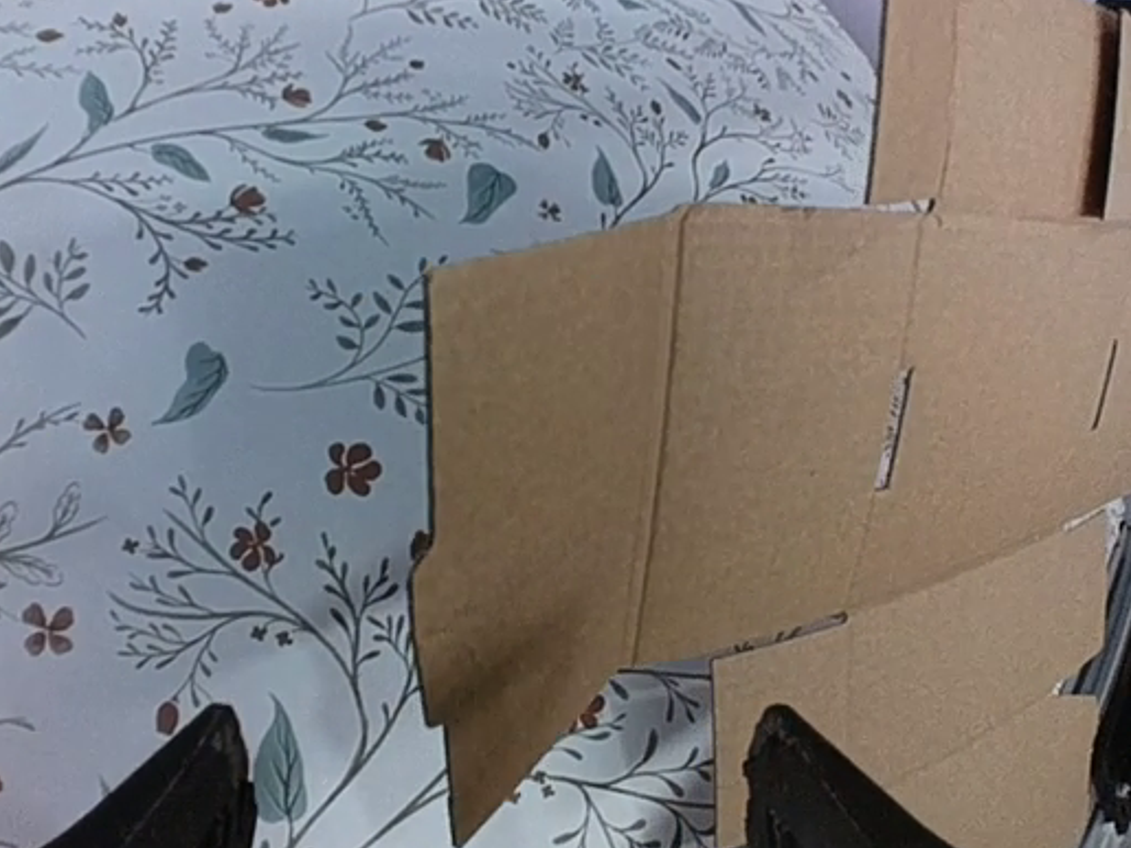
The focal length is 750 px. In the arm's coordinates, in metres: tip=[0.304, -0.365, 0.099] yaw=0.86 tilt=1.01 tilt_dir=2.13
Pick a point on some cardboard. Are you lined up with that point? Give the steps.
Cardboard: pixel (675, 473)
Spot straight below the gripper: (448, 754)
Gap right in the picture ≈ 0.041 m
Gap up in the picture ≈ 0.051 m
Picture right, in the arm's axes = (cos(yaw), sin(yaw)) = (cos(0.86), sin(0.86)) = (0.652, 0.758)
Picture up, in the arm's axes = (-sin(yaw), cos(yaw)) = (-0.758, 0.652)
Move = gap right * picture right + gap up * picture up = 0.041 * (0.652, 0.758) + 0.051 * (-0.758, 0.652) = (-0.012, 0.064) m
Goal = tip + move = (0.304, -0.365) + (-0.012, 0.064) = (0.292, -0.301) m
Distance to move = sqrt((-0.012)^2 + 0.064^2) = 0.065 m
Lined up (within 0.02 m)? 0.065 >= 0.02, so no
